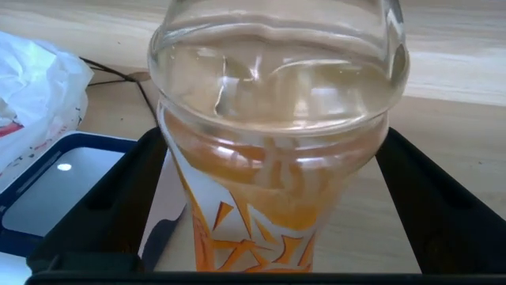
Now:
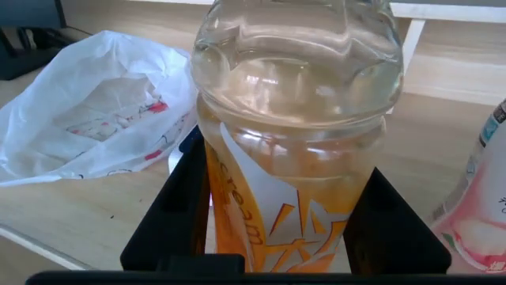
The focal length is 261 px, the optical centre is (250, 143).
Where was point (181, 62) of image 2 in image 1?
[48, 61]
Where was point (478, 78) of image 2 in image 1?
[430, 73]
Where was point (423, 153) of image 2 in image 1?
hidden
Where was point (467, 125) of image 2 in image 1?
[428, 129]
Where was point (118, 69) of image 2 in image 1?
out of view
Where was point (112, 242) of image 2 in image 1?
out of view
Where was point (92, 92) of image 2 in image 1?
out of view
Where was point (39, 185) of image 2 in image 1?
out of view
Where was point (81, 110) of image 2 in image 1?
out of view
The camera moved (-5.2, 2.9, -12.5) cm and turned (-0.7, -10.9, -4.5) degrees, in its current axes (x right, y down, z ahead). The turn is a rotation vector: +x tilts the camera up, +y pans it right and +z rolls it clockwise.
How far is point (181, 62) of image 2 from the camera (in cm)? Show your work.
Same point in image 1: (48, 61)
Lens distortion: small
Corrected for the turn = (48, 61) rotated by (0.7, 10.9, 4.5) degrees = (123, 55)
Shift in x = 123 − 181 = -58 px
Pixels from centre = 123 − 250 = -127 px
Depth = (focal length × move right − pixels from centre × move ahead) / shift = (261 × (-5.2) − (-127) × (-12.5)) / (-58) = (-1357.2 − 1587.5) / (-58) = -2944.7 / (-58) = 50.8 cm
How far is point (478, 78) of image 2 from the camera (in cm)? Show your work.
Same point in image 1: (430, 73)
Lens distortion: small
Corrected for the turn = (430, 73) rotated by (0.7, 10.9, 4.5) degrees = (523, 76)
Shift in x = 523 − 478 = 45 px
Pixels from centre = 523 − 250 = 273 px
Depth = (focal length × move right − pixels from centre × move ahead) / shift = (261 × (-5.2) − 273 × (-12.5)) / 45 = (-1357.2 − (-3412.5)) / 45 = 2055.3 / 45 = 45.7 cm
